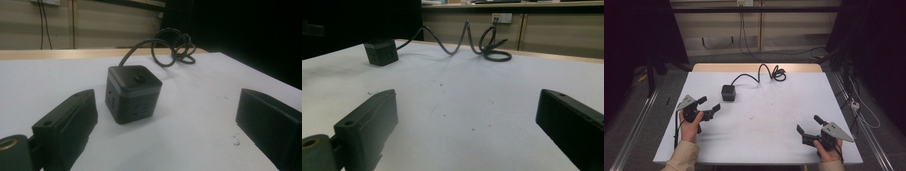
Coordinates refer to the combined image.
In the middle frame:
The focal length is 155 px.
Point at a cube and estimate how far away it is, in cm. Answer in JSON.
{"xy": [381, 51], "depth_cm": 37.1}
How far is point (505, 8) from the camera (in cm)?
131.1
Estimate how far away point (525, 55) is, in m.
0.426
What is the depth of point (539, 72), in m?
0.318
